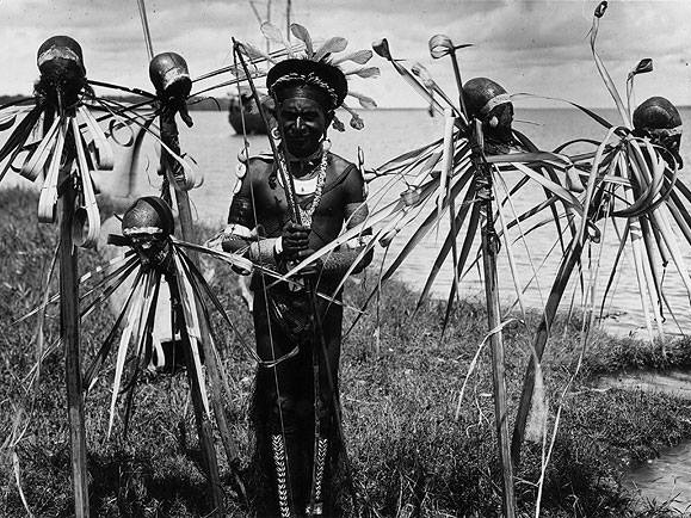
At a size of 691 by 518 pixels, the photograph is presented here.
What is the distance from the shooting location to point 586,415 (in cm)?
493

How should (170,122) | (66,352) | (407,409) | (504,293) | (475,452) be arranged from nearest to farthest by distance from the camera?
1. (66,352)
2. (170,122)
3. (475,452)
4. (407,409)
5. (504,293)

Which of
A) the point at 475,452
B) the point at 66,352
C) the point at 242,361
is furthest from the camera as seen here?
the point at 242,361

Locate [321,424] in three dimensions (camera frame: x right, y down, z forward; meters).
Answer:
(-0.10, 0.68, 3.44)

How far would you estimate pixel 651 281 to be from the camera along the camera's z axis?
2.77 m

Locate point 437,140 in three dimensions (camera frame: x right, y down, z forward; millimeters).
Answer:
(317, -409, 2886)

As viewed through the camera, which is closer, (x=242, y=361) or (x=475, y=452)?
(x=475, y=452)

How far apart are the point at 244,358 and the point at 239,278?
216 cm

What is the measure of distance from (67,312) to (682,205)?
2124 millimetres

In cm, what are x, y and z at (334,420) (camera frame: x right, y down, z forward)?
(-5, 71, 368)

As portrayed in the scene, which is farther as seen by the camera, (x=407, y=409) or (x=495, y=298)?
(x=407, y=409)

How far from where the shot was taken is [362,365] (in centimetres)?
568

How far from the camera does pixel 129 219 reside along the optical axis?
9.15 feet

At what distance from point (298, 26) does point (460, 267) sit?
1.08m

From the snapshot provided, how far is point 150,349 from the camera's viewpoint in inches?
121

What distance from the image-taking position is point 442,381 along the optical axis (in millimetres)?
5339

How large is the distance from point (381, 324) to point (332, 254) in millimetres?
3215

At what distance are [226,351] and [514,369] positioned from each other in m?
1.94

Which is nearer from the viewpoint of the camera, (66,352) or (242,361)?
(66,352)

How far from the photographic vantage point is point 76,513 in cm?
279

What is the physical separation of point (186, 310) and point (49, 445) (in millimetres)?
1682

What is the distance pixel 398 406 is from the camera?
186 inches

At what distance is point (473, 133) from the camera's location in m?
2.76
